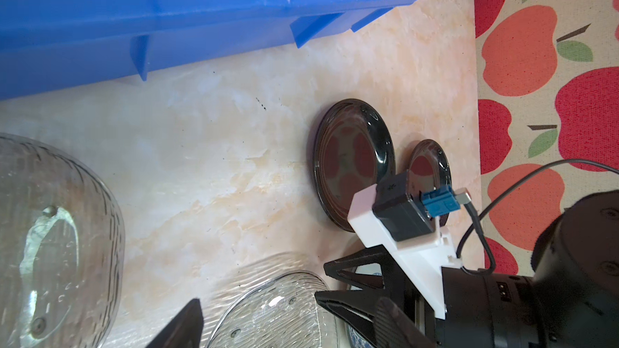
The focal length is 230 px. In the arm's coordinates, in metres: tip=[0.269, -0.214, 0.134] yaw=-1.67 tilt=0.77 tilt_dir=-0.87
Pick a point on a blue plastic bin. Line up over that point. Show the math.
Blue plastic bin: at (46, 39)
Going straight down, the gripper lands at: (205, 249)
Offset right in the image ≈ -0.079 m
Offset up in the image ≈ 0.094 m
Image right, in the arm's axes = (cos(yaw), sin(yaw)) = (cos(-1.67), sin(-1.67)) = (-0.099, -0.995)
Image up, in the arm's axes = (-sin(yaw), cos(yaw)) = (0.995, -0.099)
Move = offset right × image right + offset up × image up = -0.079 × (-0.099, -0.995) + 0.094 × (0.995, -0.099) = (0.101, 0.069) m
Goal = tip + move = (0.269, -0.214) + (0.101, 0.069) = (0.370, -0.145) m
Distance to move = √(0.101² + 0.069²) = 0.122 m
Lined up to begin with (within 0.02 m)? 0.122 ≥ 0.02, so no
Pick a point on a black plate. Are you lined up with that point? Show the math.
Black plate: at (354, 152)
Going straight down, the gripper lands at: (205, 249)
Offset right in the image ≈ 0.179 m
Offset up in the image ≈ 0.091 m
Image right, in the arm's axes = (cos(yaw), sin(yaw)) = (cos(-1.67), sin(-1.67)) = (-0.099, -0.995)
Image up, in the arm's axes = (-sin(yaw), cos(yaw)) = (0.995, -0.099)
Move = offset right × image right + offset up × image up = 0.179 × (-0.099, -0.995) + 0.091 × (0.995, -0.099) = (0.073, -0.187) m
Goal = tip + move = (0.269, -0.214) + (0.073, -0.187) = (0.342, -0.401) m
Distance to move = √(0.073² + (-0.187)²) = 0.201 m
Lined up (within 0.02 m)? 0.201 ≥ 0.02, so no
